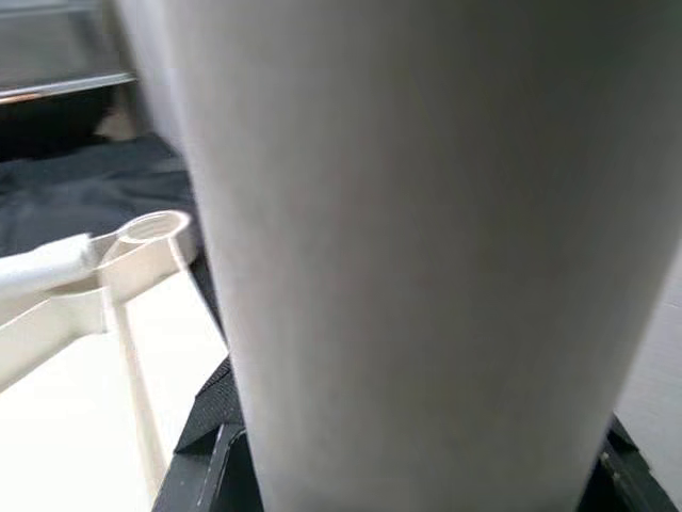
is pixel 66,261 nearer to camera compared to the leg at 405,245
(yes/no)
No.

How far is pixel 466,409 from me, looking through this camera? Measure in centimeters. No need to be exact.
Roughly 5 centimeters.

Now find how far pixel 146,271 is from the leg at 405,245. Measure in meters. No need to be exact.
Roughly 0.34 meters.

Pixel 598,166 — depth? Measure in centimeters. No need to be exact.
Roughly 4 centimeters.

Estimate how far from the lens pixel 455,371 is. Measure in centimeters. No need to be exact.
Roughly 5 centimeters.

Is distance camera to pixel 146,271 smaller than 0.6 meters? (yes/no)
Yes.

